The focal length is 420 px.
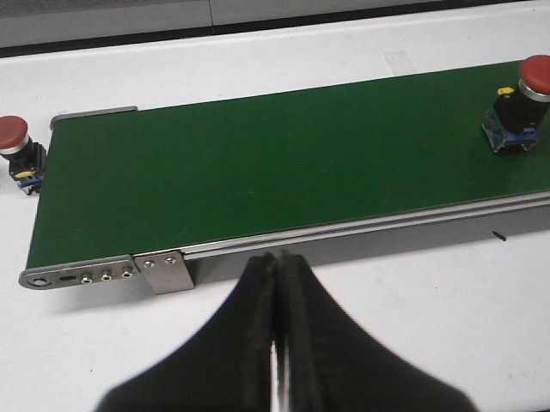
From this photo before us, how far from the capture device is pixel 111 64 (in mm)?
531

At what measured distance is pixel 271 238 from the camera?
1.032 ft

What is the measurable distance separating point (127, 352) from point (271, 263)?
10.70 inches

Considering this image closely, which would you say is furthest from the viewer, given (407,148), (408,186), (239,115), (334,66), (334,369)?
(334,66)

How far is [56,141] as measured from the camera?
37.1 cm

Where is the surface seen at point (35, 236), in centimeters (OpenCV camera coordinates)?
(-17.8, 3.7, 31.6)

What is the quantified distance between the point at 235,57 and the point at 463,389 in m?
0.431

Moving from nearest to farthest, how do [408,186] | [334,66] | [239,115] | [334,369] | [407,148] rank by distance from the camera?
1. [334,369]
2. [408,186]
3. [407,148]
4. [239,115]
5. [334,66]

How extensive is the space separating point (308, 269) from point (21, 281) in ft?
0.902

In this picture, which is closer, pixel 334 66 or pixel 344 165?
pixel 344 165

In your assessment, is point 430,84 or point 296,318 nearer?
point 296,318

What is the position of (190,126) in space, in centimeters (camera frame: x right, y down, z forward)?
(-7.7, -5.4, 37.8)

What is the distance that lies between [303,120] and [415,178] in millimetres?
110

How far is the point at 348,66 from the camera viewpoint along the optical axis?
52.4 cm

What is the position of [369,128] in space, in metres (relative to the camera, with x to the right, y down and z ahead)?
(0.083, -0.052, 0.371)

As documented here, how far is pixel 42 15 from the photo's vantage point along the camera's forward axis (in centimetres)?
51.1

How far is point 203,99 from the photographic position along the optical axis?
49.5 cm

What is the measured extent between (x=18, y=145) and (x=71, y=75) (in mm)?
179

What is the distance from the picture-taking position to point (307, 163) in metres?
0.351

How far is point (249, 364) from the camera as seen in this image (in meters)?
0.067

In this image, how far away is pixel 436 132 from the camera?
0.366 meters

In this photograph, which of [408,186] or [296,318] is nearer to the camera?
[296,318]
